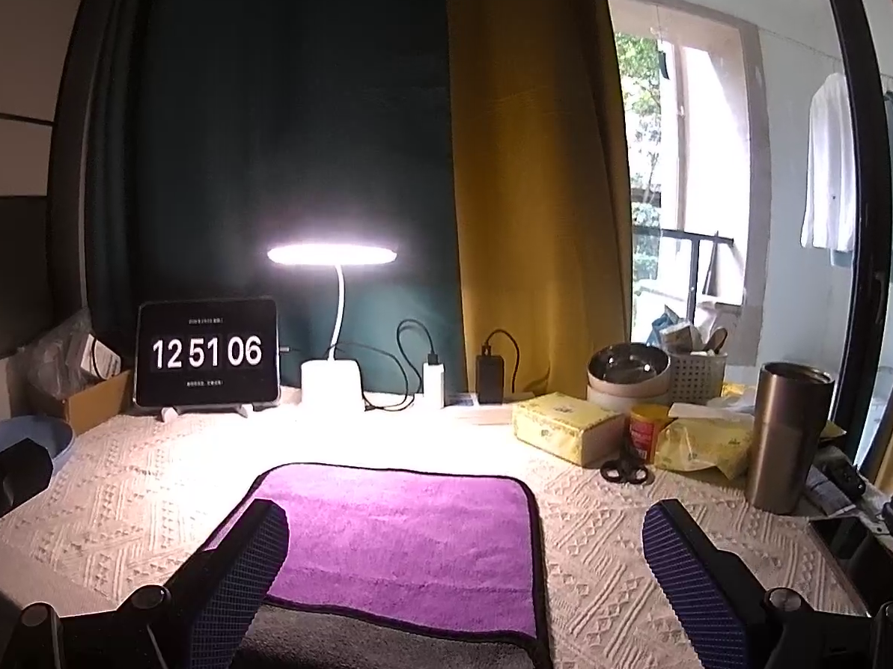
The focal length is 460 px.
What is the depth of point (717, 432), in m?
0.48
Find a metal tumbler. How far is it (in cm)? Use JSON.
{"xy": [792, 392], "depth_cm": 37.4}
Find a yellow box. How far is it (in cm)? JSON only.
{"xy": [572, 429], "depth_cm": 54.1}
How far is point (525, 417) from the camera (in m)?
0.60
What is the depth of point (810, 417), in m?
0.37
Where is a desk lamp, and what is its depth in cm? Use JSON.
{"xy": [330, 382], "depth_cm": 68.5}
